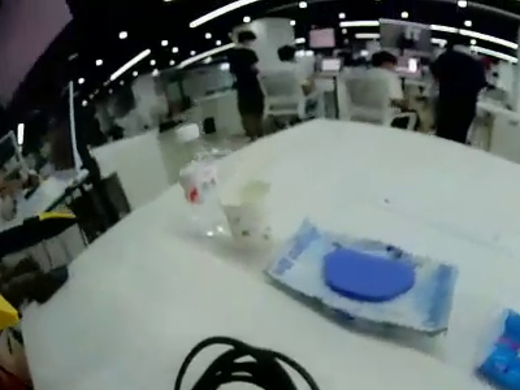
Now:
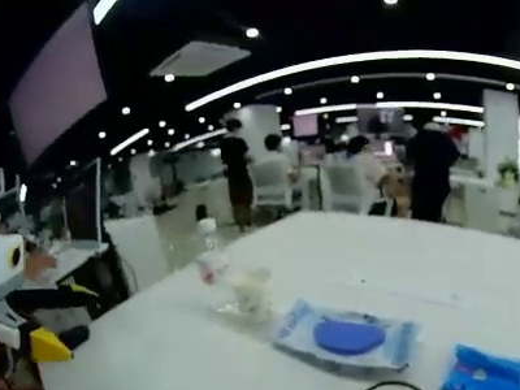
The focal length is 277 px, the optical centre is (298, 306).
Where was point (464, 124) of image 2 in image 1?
[495, 56]
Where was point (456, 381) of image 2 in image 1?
[499, 359]
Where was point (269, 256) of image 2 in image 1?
[275, 167]
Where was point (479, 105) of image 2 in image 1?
[513, 41]
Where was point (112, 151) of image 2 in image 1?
[112, 76]
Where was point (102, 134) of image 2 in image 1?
[99, 61]
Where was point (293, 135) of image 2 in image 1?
[308, 48]
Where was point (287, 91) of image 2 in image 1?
[302, 5]
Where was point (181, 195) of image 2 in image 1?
[189, 110]
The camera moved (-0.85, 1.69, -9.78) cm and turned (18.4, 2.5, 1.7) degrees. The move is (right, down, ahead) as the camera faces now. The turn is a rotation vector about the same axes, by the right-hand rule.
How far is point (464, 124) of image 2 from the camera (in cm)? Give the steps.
Match in image 1: (495, 56)
Lens distortion: too large to triangulate
Depth: about 367.9 cm
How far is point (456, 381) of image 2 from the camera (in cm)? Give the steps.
Match in image 1: (499, 359)
Lens distortion: too large to triangulate
Depth: about 29.0 cm
